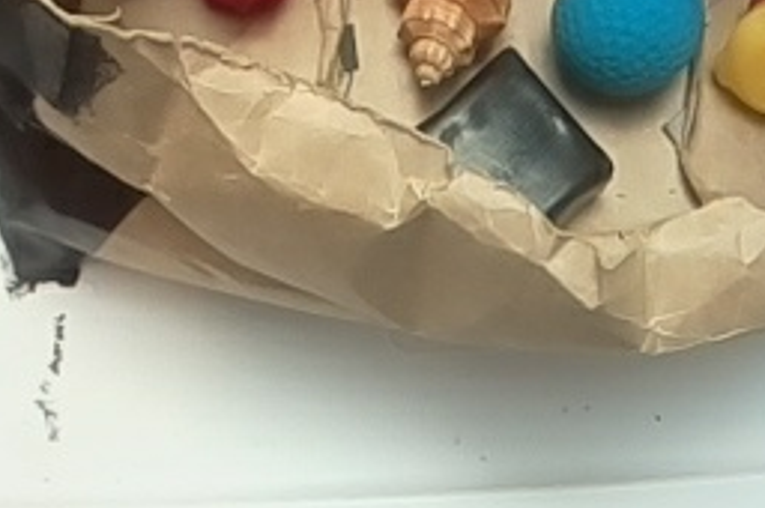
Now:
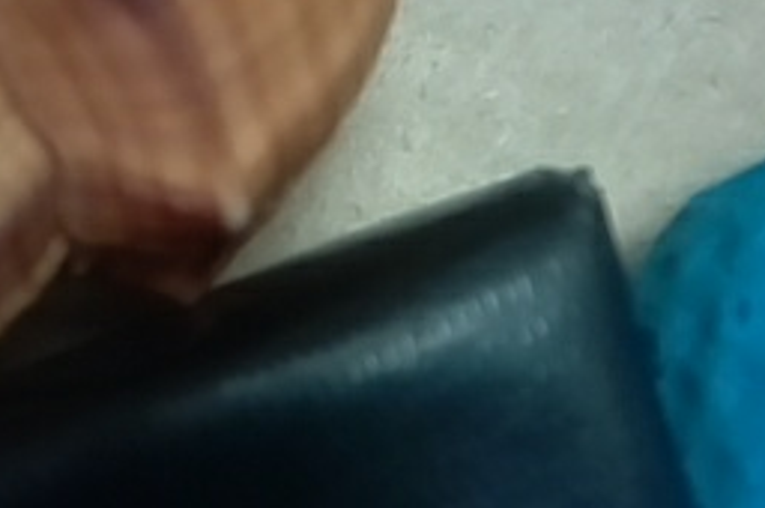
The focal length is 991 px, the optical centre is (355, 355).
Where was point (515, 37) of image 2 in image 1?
out of view
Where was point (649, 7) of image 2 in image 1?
out of view
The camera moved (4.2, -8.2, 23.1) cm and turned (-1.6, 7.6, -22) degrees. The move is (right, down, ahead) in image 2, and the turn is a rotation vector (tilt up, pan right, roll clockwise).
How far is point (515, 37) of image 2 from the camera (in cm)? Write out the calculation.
Match in image 1: out of view, so can't triangulate
Depth: about 6.6 cm
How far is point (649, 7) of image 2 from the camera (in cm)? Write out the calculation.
Match in image 1: out of view, so can't triangulate
Depth: about 6.7 cm
